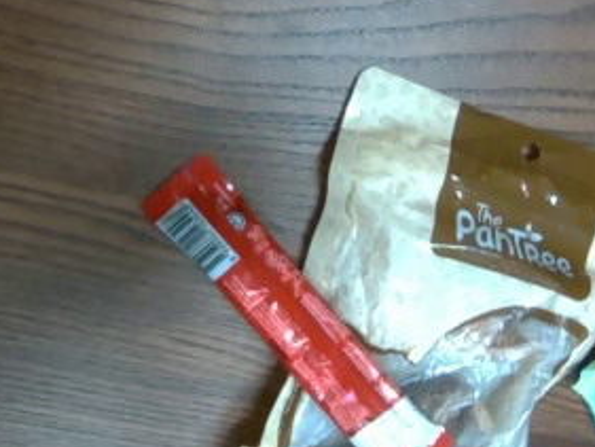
How far does the camera sit from the spot at pixel (x=132, y=149)? In centimeters, please. Just the number.
Answer:
26.3
Let me know the depth of the spot at pixel (x=587, y=234). In centimeters, please. Just the number.
Answer:
28.1
Find the distance between the snack pouch at (x=507, y=293) and the camera. In centimeters, please. Just the number.
Answer:
27.3
How far from the camera would you say the spot at pixel (x=439, y=359) is? In centimeters, please. Just the number.
Answer:
28.1
